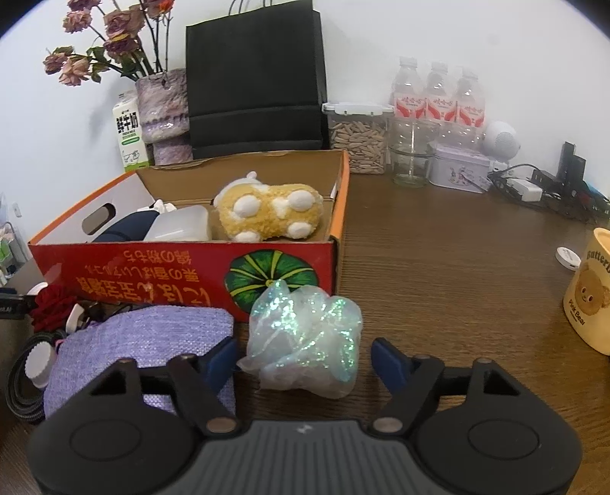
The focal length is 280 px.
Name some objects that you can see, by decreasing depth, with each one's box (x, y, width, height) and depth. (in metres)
1. milk carton: [113, 91, 38, 80]; 0.521 m
2. flower vase: [136, 69, 53, 75]; 0.430 m
3. clear plastic food container: [323, 103, 70, 71]; 0.421 m
4. glass jar: [389, 117, 51, 70]; 0.413 m
5. clear plastic bottle: [390, 57, 36, 62]; 0.411 m
6. clear plastic bottle: [425, 62, 31, 61]; 0.410 m
7. black paper bag: [186, 0, 142, 159]; 0.394 m
8. clear plastic bottle: [456, 68, 29, 60]; 0.387 m
9. yellow plush toy: [213, 172, 110, 70]; 0.249 m
10. red cardboard box: [29, 150, 320, 171]; 0.169 m
11. purple fabric pouch: [44, 306, 191, 111]; 0.152 m
12. iridescent plastic bag: [238, 280, 125, 118]; 0.116 m

